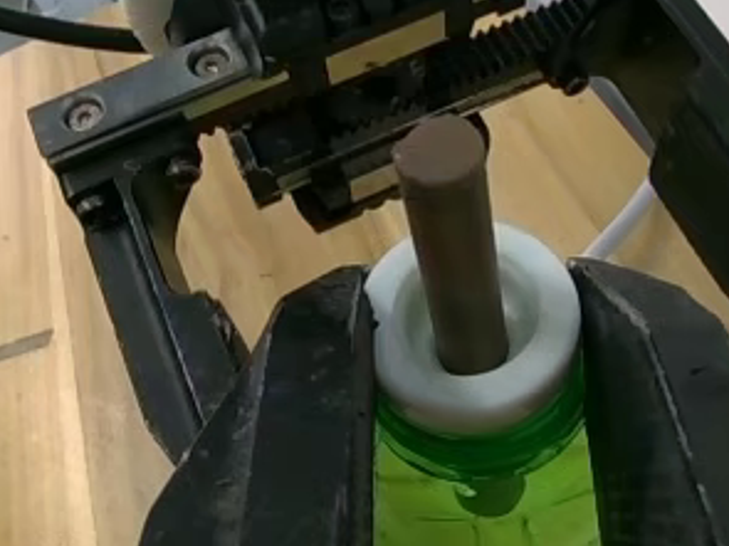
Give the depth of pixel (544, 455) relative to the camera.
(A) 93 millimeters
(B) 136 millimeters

(A) 93 millimeters

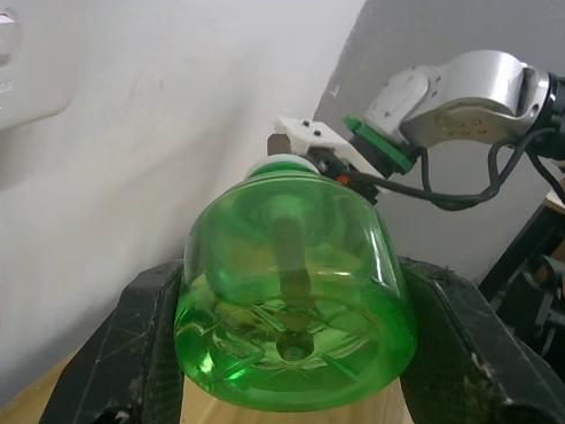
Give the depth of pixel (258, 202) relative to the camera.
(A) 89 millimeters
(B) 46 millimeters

(A) 89 millimeters

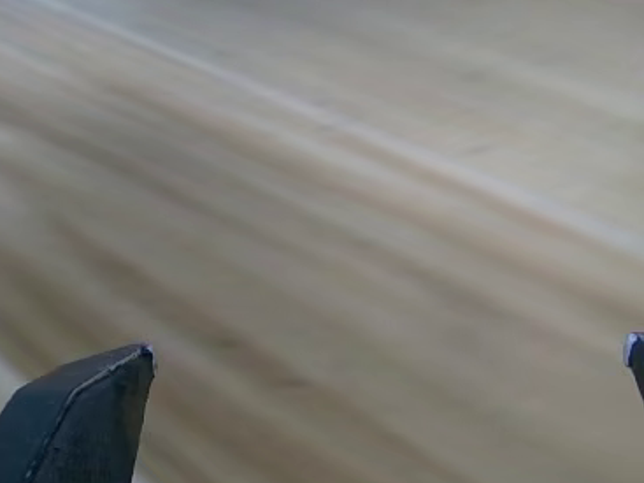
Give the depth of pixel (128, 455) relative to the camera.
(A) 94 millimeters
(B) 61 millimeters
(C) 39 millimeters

(A) 94 millimeters

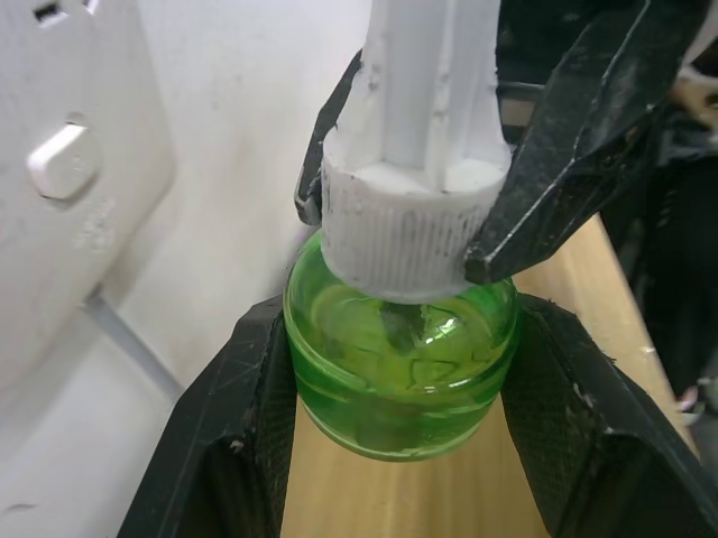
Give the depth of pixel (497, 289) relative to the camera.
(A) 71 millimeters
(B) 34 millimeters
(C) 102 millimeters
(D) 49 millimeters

(A) 71 millimeters

